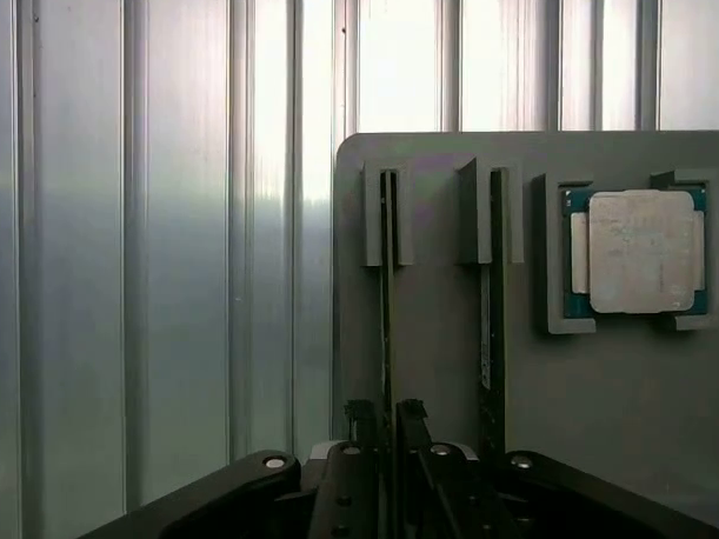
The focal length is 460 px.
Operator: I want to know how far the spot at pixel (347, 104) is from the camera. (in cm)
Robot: 18
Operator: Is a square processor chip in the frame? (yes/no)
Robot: yes
